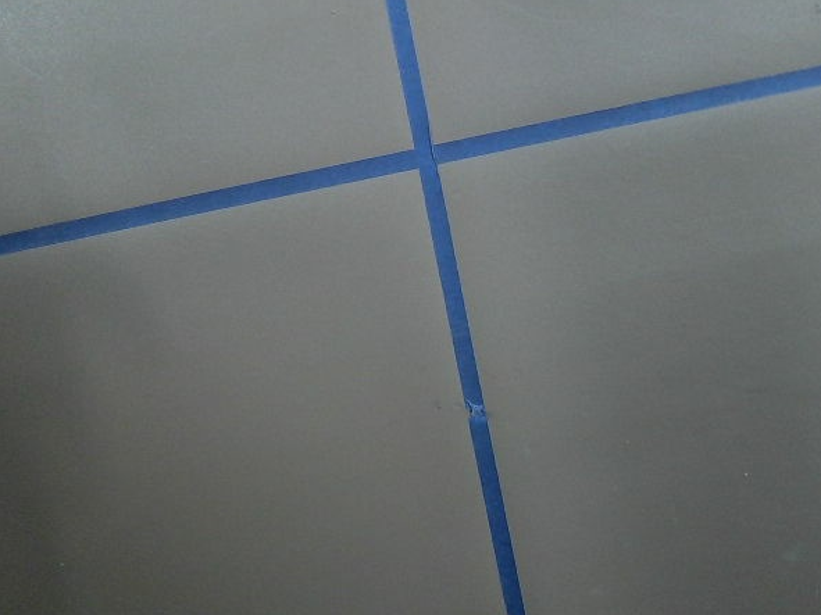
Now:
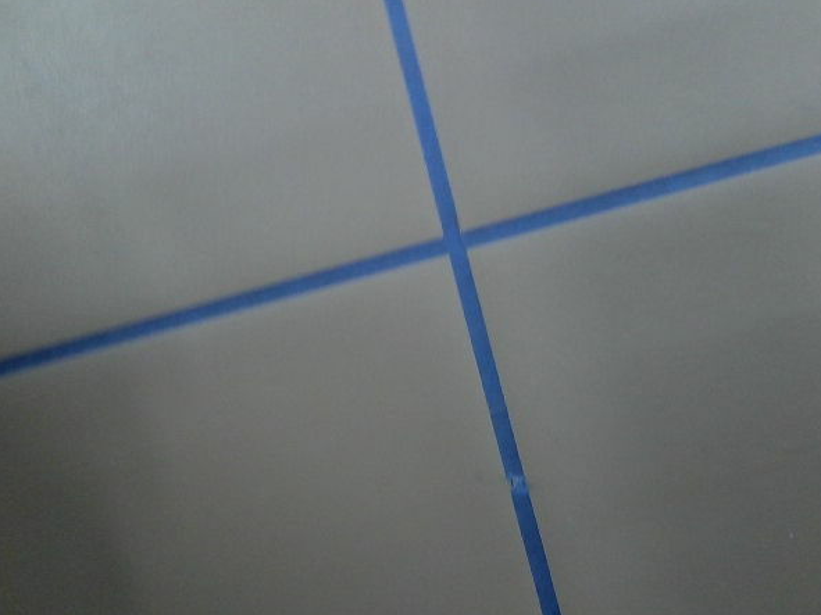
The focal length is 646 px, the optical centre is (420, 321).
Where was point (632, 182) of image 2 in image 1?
[615, 104]
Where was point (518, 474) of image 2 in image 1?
[478, 402]
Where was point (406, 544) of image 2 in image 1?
[357, 472]
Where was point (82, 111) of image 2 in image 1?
out of view
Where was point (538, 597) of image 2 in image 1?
[489, 529]
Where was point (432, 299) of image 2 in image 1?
[399, 214]
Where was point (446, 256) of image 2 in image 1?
[416, 169]
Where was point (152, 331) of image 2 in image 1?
[89, 232]
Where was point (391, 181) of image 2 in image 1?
[361, 83]
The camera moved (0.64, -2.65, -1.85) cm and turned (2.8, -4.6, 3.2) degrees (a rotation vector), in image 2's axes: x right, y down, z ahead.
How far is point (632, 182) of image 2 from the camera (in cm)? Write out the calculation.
In image 1: (615, 104)
Lens distortion: small
Corrected for the turn = (615, 104) rotated by (-2.8, 4.6, -3.2) degrees = (658, 121)
Parallax in y = 121 - 182 = -61 px
Pixels from centre = 121 - 321 = -200 px
Depth = (focal length * move down - pixels from centre * move ahead) / parallax = (646 * (-2.65) - (-200) * (-1.85)) / (-61) = (-1711.9 - 370) / (-61) = -2081.9 / (-61) = 34.1 cm
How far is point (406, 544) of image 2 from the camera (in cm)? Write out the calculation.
In image 1: (357, 472)
Lens distortion: small
Corrected for the turn = (357, 472) rotated by (-2.8, 4.6, -3.2) degrees = (418, 507)
Parallax in y = 507 - 544 = -37 px
Pixels from centre = 507 - 321 = 186 px
Depth = (focal length * move down - pixels from centre * move ahead) / parallax = (646 * (-2.65) - 186 * (-1.85)) / (-37) = (-1711.9 - (-344.1)) / (-37) = -1367.8 / (-37) = 37.0 cm
